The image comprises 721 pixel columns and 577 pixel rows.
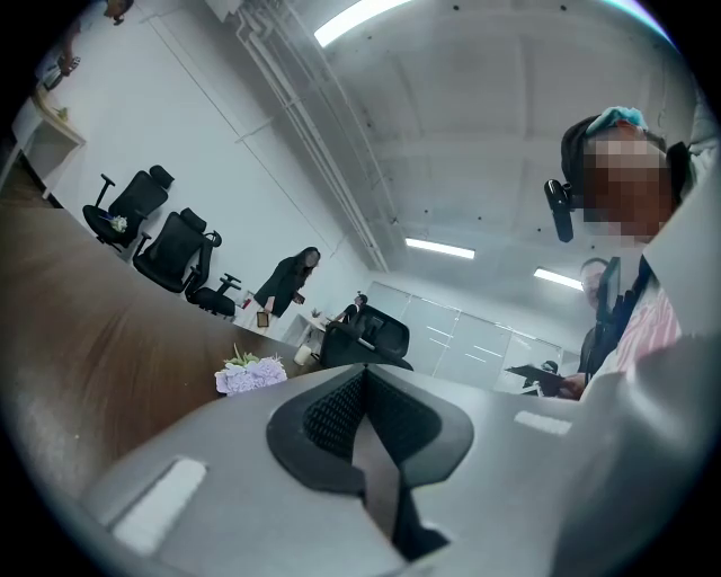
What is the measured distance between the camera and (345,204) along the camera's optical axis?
2.764 m

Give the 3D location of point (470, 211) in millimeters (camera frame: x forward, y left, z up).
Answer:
(2649, -1968, 1312)

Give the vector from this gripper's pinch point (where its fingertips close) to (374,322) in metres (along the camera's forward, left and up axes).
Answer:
(0.666, -0.050, -0.131)

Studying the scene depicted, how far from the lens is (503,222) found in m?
2.404

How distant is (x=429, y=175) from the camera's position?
2.542 meters

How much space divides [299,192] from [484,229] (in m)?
3.382

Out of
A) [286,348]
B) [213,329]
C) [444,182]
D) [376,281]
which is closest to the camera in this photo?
[213,329]

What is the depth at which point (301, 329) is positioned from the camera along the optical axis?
3078mm

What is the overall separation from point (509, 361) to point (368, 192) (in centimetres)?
418.8

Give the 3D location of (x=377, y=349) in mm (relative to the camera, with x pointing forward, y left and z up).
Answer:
(759, -74, -312)

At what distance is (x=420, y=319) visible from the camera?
10.965ft

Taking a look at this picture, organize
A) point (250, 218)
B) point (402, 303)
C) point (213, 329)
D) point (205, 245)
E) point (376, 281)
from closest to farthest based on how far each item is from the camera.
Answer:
point (213, 329)
point (205, 245)
point (250, 218)
point (402, 303)
point (376, 281)

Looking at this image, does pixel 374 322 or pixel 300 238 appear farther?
pixel 300 238

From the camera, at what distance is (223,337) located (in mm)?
442

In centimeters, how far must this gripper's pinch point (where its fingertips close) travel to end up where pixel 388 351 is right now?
70.4

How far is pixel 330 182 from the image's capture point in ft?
8.000

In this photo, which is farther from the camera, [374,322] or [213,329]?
[374,322]

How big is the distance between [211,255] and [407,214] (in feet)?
11.879

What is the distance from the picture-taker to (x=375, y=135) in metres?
2.354

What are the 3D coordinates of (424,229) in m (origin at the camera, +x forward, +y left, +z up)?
(3.520, -1.365, 1.191)

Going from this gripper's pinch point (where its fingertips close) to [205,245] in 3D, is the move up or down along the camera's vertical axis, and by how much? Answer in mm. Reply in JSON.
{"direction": "up", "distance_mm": 471}

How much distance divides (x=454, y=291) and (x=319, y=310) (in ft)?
9.555

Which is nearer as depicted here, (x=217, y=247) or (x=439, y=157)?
(x=217, y=247)

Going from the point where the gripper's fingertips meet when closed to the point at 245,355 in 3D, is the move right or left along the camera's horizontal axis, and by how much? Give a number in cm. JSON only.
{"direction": "left", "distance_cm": 28.7}

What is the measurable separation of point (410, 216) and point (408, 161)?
1.236 metres

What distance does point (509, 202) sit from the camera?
2070 mm

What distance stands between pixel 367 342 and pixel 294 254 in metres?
2.376
